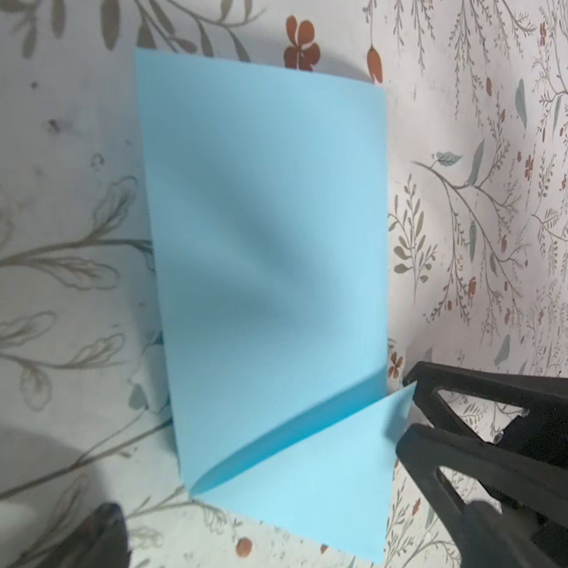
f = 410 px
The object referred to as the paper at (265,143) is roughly 0.15 m long.
